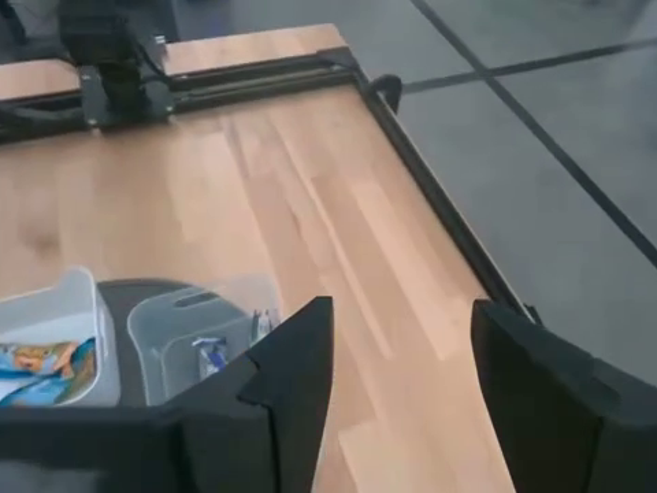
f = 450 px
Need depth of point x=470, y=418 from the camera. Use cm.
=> approximately 47 centimetres
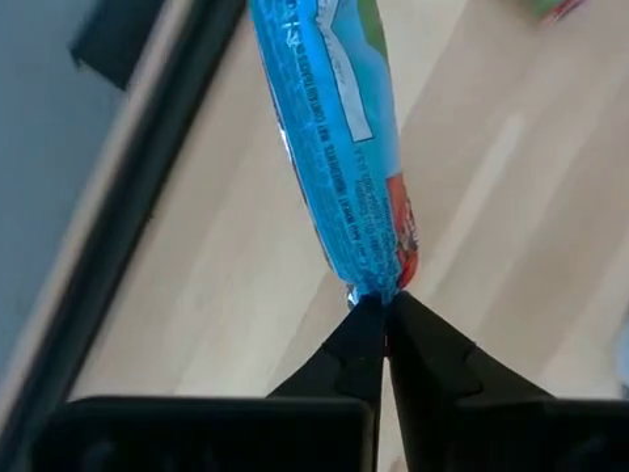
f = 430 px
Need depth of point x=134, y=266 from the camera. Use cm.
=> approximately 24 centimetres
